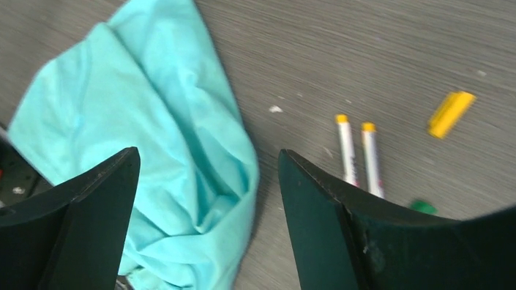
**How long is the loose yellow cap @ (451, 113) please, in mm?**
43mm

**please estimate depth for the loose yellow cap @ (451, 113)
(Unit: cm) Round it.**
25cm

